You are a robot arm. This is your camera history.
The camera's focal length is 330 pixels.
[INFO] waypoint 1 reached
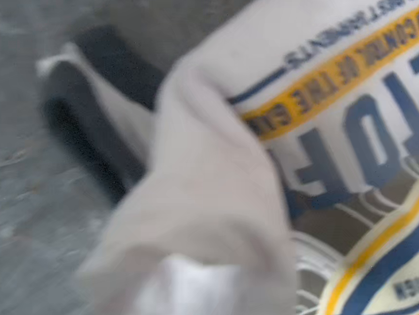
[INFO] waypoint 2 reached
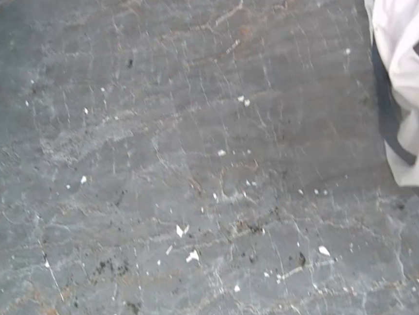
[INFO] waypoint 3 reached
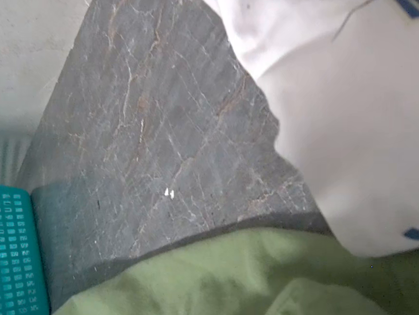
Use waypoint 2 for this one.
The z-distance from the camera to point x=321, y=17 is 32 centimetres.
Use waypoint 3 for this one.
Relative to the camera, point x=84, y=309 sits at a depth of 28 centimetres.
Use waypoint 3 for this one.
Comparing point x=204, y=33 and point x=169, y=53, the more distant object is point x=169, y=53.
